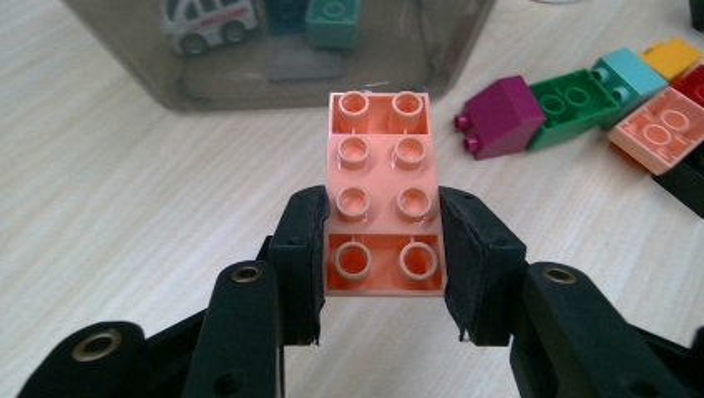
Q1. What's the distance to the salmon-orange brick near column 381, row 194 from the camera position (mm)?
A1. Somewhere near 121 mm.

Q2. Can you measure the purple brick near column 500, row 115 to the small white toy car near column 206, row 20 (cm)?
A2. It's about 15.4 cm.

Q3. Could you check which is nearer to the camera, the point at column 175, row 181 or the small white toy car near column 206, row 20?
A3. It looks like the small white toy car near column 206, row 20 is nearer.

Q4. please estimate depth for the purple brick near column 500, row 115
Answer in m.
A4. It's about 0.193 m away.

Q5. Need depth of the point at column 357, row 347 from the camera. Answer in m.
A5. Close to 0.166 m.

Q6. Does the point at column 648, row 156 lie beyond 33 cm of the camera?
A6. No.

